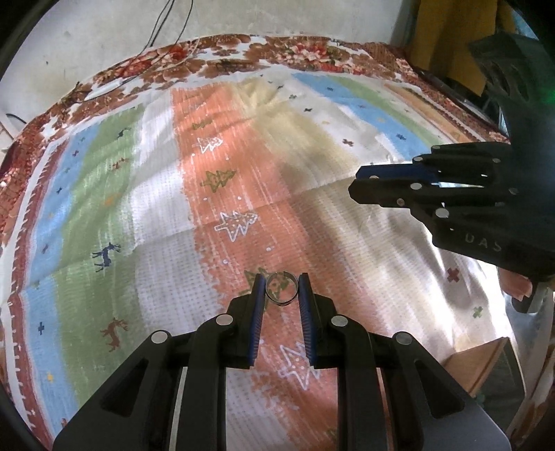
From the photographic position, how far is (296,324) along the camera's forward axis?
5.90 inches

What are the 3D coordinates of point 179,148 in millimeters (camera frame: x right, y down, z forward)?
(-140, -110, 253)

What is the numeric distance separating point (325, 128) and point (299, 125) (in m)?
0.040

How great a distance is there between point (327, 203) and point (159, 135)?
274 millimetres

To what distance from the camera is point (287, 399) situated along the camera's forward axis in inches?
4.50

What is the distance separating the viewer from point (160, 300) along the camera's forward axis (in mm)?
146

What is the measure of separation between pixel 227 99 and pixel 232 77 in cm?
16.0

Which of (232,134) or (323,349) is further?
(232,134)

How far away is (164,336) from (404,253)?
0.707 ft

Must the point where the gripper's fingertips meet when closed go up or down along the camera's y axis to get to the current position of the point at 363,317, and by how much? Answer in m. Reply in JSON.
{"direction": "down", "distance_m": 0.038}

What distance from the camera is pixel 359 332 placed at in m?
0.069

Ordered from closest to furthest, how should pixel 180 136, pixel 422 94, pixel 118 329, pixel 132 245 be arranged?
pixel 118 329 → pixel 132 245 → pixel 180 136 → pixel 422 94

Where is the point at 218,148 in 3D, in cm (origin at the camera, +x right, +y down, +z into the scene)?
(-8.3, -10.6, 25.7)

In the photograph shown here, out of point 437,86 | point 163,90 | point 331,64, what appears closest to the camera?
point 163,90

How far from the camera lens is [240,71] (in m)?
0.448

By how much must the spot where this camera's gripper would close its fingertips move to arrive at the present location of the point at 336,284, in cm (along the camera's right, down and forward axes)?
(4.7, 1.2, 4.1)

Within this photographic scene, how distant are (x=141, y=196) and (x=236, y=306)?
0.191 m

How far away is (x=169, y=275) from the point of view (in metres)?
0.160

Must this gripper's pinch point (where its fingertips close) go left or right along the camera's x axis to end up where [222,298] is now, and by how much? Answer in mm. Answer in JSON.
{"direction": "left", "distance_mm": 46}

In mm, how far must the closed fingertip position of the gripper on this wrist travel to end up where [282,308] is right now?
37

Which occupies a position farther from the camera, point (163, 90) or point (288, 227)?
point (163, 90)

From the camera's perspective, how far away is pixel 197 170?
232mm

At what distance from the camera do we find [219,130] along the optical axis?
280 millimetres

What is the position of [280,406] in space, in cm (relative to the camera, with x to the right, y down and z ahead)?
(-0.1, 12.3, 11.1)

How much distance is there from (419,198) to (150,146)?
1.085ft

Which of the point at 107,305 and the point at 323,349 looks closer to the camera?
the point at 323,349

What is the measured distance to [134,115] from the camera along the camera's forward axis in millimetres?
309
